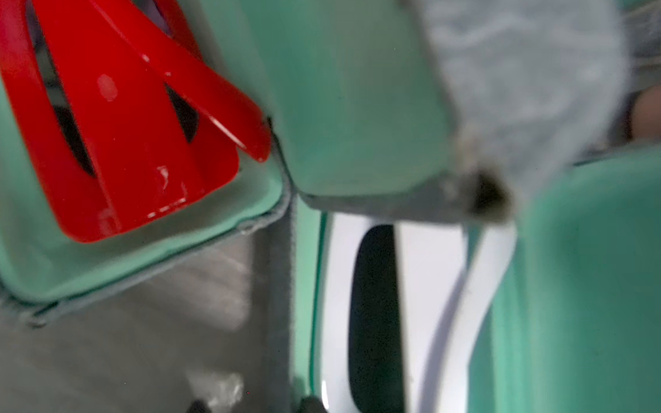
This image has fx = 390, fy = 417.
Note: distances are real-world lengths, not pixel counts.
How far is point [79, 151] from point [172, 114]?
2.1 cm
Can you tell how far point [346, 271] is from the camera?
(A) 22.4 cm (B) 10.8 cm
B
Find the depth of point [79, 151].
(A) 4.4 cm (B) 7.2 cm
B
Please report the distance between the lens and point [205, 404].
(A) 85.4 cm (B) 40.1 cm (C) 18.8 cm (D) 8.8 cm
D
